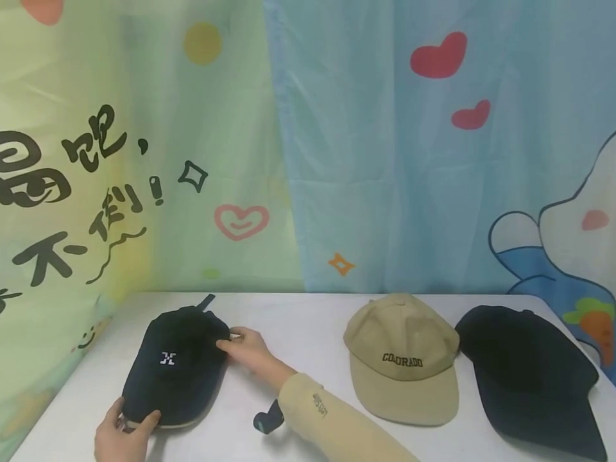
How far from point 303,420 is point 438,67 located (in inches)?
23.51

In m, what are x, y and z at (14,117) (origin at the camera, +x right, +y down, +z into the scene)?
(-0.401, -0.173, 0.391)

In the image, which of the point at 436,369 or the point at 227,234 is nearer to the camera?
the point at 436,369

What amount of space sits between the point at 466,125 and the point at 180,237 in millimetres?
613

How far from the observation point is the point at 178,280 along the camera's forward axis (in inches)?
30.89

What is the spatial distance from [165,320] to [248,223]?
27.9 cm

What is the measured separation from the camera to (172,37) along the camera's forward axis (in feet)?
1.58

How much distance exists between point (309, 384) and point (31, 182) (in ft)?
1.73

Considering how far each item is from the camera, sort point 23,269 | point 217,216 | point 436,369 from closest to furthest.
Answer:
point 23,269
point 436,369
point 217,216

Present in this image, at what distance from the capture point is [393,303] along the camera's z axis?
0.60m

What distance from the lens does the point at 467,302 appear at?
2.422ft

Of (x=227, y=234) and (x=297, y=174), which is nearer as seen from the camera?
(x=297, y=174)

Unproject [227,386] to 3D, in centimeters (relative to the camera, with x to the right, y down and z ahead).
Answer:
(-15.1, 32.5, 58.0)

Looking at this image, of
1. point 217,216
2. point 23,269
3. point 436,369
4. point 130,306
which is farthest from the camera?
point 130,306

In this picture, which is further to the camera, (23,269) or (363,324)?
(363,324)

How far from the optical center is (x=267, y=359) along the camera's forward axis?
1.711 feet

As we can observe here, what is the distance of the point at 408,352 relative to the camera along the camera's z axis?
1.866 ft

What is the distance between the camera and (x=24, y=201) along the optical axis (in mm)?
434

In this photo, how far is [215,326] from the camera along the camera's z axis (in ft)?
2.06

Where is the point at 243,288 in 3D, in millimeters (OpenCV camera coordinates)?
(-168, 164, 802)

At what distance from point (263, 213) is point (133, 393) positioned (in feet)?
1.47

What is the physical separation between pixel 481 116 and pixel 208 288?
2.314 feet

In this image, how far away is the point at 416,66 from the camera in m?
0.50
